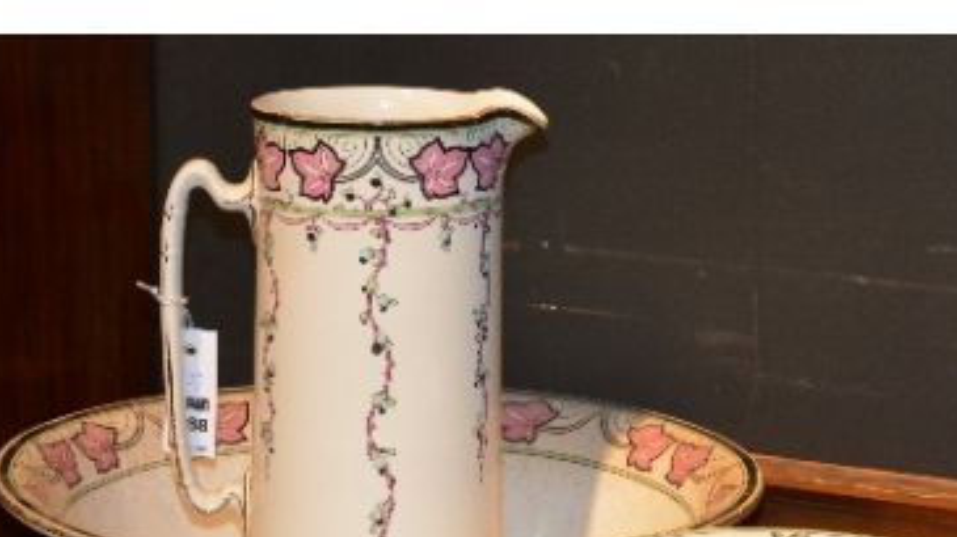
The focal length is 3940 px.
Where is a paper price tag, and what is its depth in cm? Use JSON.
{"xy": [200, 391], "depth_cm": 192.9}
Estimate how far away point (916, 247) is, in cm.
197.2
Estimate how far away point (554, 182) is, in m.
2.062
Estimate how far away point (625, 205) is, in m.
2.046
